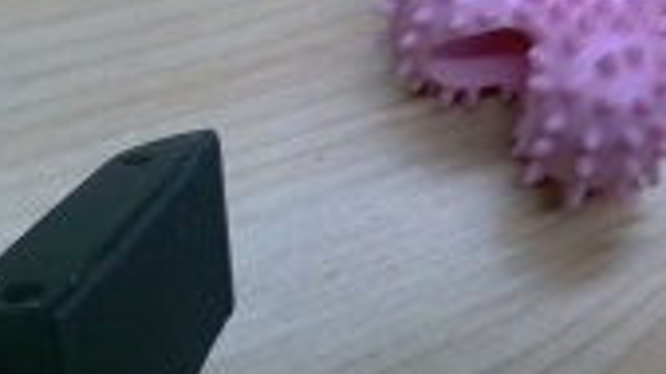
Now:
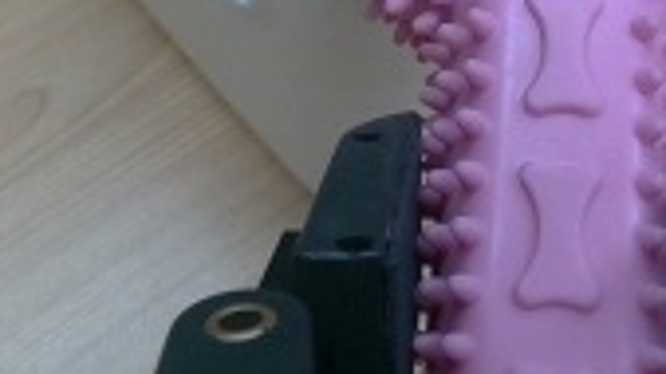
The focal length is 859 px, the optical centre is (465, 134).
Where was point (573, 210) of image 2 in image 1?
moved
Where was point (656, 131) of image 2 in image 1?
moved
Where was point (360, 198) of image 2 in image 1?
on the gripper
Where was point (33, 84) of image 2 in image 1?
out of view
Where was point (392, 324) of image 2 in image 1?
on the gripper
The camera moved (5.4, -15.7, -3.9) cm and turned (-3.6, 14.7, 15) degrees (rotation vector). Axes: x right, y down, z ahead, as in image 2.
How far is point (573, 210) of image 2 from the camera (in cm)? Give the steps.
In image 1: it moved, so can't triangulate
Depth: about 8.7 cm
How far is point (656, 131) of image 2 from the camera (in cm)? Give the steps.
In image 1: it moved, so can't triangulate
Depth: about 9.2 cm
